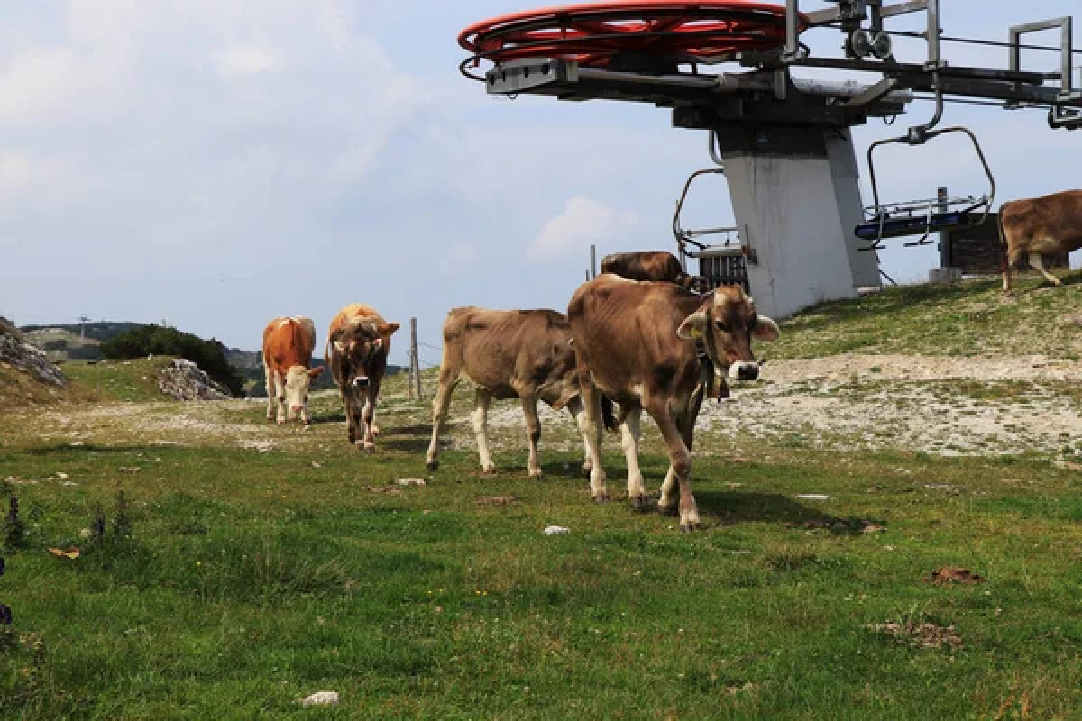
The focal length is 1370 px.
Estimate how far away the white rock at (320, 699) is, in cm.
778.7
